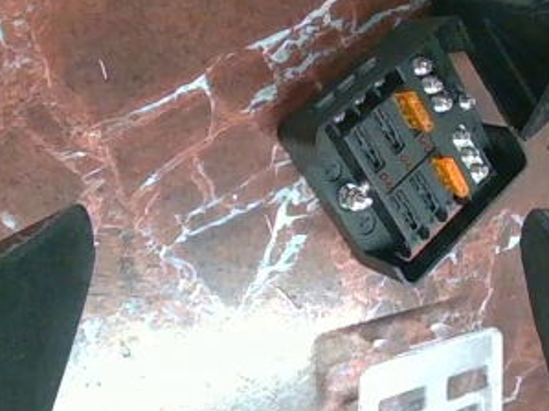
Query: So how far away from us is the surface at (x=423, y=160) in this picture?
Options: 307 mm | 141 mm
Result: 307 mm
Query: 500 mm — is the surface at (x=118, y=6) closer than that to the camera?
Options: Yes | No
Result: Yes
Query: The surface at (x=351, y=167) — depth?
Options: 171 mm | 97 mm | 300 mm | 526 mm
Result: 300 mm
Query: Find the depth of the surface at (x=369, y=358).
Options: 344 mm | 177 mm
Result: 344 mm
